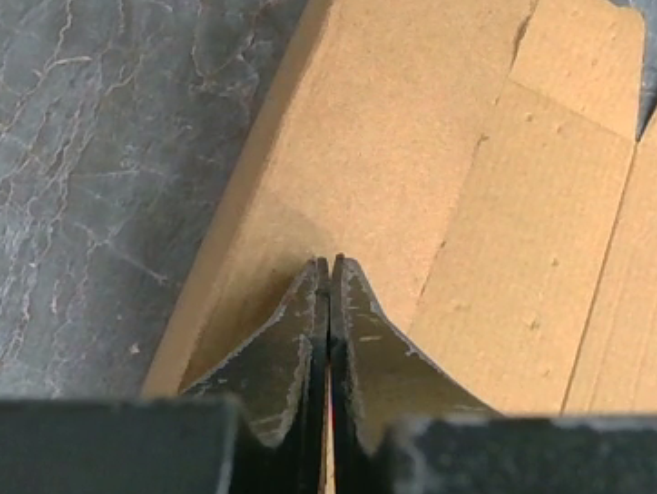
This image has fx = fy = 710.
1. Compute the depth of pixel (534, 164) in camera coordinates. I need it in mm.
261
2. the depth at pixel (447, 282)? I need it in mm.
249
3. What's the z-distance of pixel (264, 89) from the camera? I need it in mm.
238
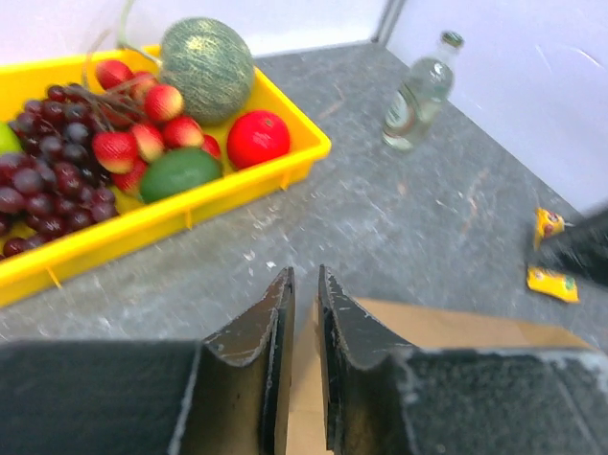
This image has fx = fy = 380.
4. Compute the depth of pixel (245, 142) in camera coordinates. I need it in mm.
414
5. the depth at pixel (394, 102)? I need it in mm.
532
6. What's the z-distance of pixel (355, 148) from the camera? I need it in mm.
549
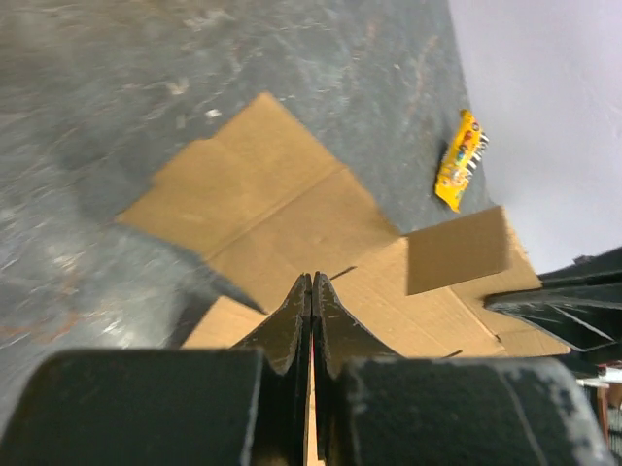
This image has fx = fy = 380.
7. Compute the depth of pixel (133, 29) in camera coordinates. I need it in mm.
190
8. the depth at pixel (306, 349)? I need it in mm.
81
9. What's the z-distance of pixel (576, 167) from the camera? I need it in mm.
621
